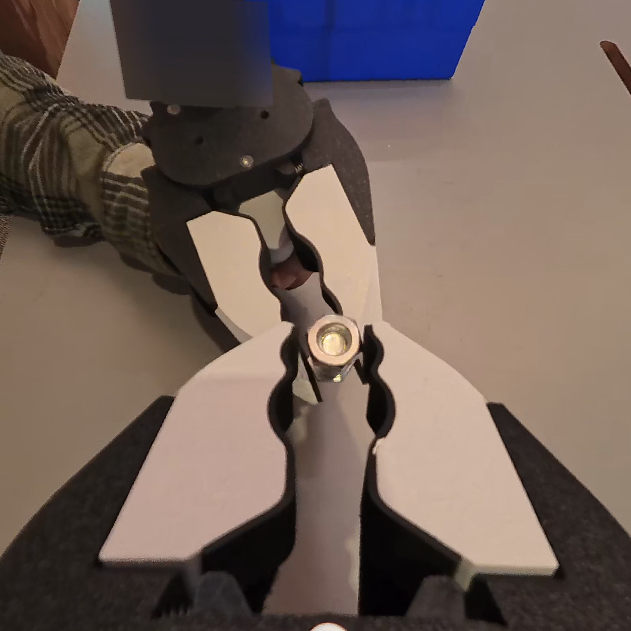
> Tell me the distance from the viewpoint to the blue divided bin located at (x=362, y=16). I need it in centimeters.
about 40 cm
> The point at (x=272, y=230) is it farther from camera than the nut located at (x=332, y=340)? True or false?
true
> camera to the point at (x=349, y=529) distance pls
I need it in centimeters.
about 23 cm
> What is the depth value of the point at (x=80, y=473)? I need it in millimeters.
about 74 mm
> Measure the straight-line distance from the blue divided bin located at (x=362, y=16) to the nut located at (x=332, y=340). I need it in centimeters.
about 37 cm
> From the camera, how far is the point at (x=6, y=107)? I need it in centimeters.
about 31 cm
